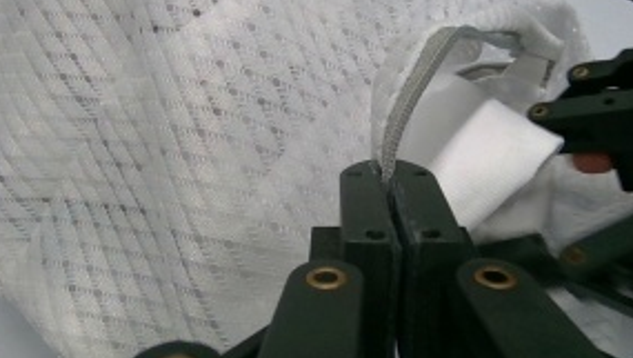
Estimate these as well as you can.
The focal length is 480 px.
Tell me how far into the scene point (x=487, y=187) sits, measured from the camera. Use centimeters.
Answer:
13.4 cm.
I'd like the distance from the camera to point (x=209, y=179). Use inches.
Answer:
5.9 in.
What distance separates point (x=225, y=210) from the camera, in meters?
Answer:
0.147 m.
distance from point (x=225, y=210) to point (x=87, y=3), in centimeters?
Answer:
9.6 cm.
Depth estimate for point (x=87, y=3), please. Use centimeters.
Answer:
17.6 cm.
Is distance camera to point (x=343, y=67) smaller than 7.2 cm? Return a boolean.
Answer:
False
